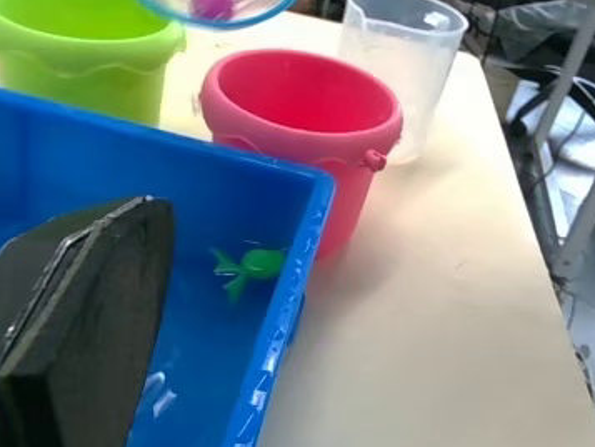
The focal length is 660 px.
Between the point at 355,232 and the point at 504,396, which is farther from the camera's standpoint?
the point at 355,232

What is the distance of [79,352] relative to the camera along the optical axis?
6.5 cm

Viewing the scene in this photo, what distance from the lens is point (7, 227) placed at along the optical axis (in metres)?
0.33

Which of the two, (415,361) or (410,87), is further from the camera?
(410,87)

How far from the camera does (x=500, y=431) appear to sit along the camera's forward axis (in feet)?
0.92

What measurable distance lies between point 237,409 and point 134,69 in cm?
21.9

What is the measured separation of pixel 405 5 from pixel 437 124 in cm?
13.7

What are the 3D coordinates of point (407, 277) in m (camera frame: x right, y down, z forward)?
(0.062, 0.030, 0.360)

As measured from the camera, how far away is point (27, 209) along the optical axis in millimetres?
333

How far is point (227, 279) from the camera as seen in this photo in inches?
12.45

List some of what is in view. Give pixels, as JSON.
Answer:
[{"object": "clear cup", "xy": [405, 64]}]

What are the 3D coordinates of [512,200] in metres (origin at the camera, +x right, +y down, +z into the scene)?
(0.152, -0.015, 0.447)

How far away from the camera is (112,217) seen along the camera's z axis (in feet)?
0.26

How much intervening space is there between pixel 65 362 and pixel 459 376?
267mm

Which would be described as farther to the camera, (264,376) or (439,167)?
(439,167)

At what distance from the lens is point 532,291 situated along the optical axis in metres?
0.37

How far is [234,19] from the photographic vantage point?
35.2 cm

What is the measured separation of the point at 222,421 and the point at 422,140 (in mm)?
282
